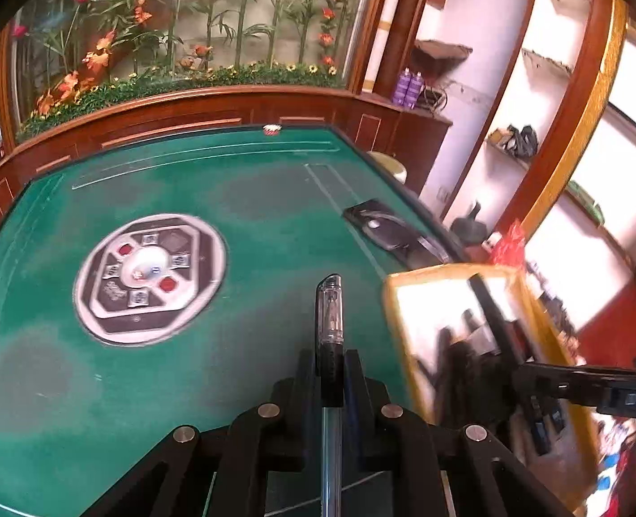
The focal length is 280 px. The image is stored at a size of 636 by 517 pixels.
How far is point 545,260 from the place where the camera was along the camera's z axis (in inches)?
37.31

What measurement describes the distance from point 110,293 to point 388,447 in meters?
0.299

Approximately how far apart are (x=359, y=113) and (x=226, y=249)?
4.217ft

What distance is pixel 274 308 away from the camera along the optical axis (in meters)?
0.261

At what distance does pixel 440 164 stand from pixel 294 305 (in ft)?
5.290

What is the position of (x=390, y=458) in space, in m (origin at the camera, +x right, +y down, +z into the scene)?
(0.020, 0.054, 0.059)

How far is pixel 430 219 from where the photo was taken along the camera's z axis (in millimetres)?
421

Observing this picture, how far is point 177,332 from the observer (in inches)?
8.77

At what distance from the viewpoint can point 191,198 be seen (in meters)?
0.366

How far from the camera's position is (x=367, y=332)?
25.8 centimetres

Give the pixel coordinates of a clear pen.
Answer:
(330, 326)

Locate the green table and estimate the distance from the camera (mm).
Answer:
[250,209], 365 mm

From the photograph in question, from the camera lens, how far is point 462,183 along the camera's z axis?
117.1 cm

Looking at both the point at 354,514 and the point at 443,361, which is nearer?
the point at 354,514

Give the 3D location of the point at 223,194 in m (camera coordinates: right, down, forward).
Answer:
(-0.139, -0.097, 0.383)

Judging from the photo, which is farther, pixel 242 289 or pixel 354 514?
pixel 242 289

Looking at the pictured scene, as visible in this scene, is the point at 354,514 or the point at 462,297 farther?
the point at 462,297

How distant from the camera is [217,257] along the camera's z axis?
0.294 m

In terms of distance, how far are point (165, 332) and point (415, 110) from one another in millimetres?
1518
